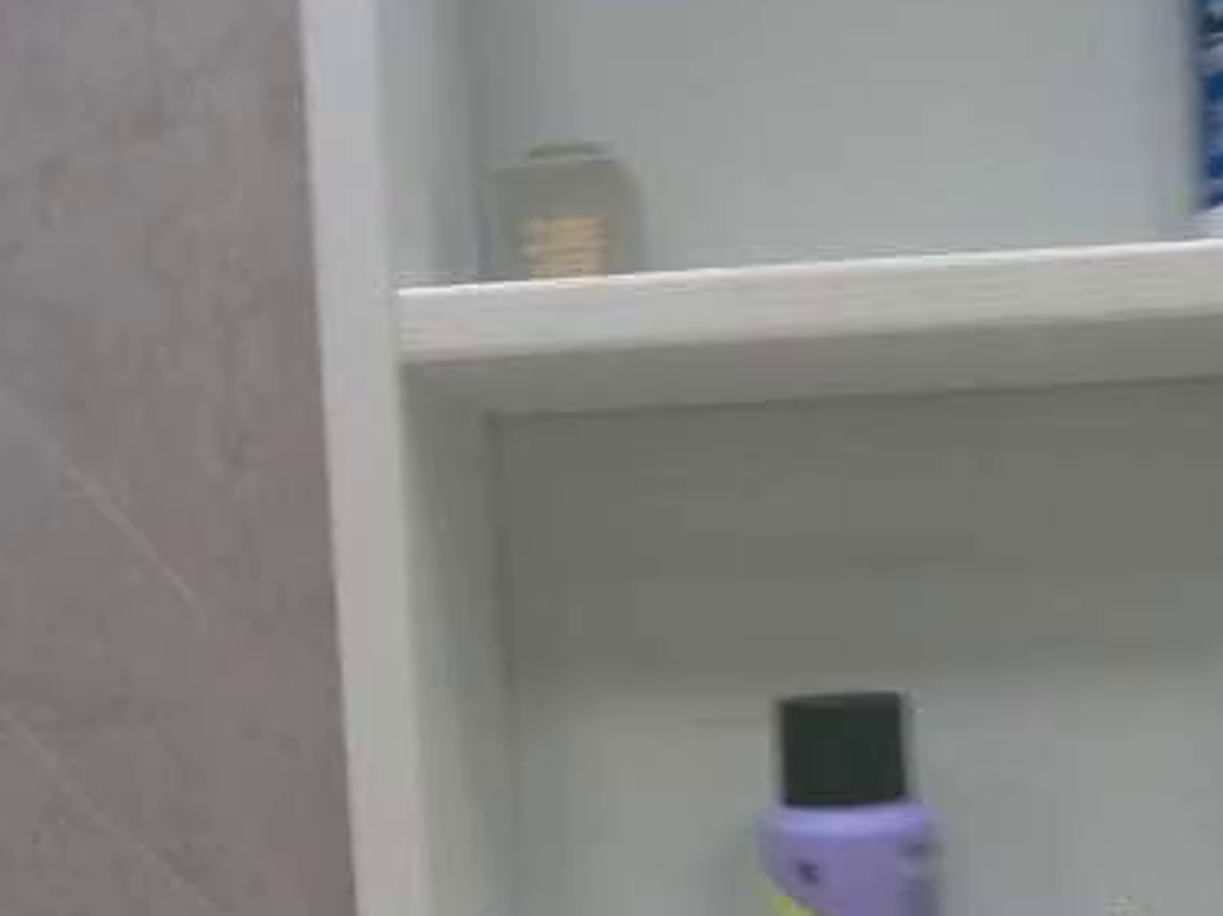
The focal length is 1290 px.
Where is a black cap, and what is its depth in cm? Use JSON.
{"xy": [845, 740], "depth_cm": 32.6}
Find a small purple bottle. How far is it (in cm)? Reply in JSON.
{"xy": [845, 839], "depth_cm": 32.1}
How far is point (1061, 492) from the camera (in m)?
0.386
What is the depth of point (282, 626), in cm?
40.4
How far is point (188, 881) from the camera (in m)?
0.409
